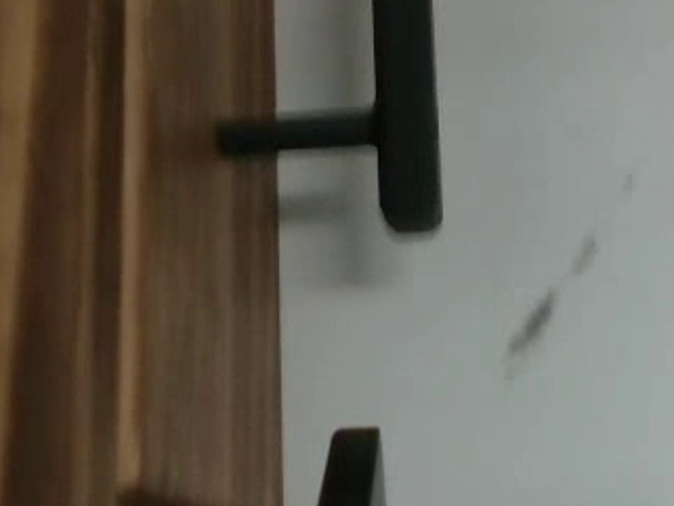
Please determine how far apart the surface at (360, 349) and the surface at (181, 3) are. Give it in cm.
Approximately 11.2 cm
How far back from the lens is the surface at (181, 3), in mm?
Approximately 301 mm
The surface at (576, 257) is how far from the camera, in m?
Approximately 0.357 m
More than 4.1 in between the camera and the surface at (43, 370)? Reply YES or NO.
YES
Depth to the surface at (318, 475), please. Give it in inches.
Approximately 13.8 in
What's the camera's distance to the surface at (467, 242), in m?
Approximately 0.364 m
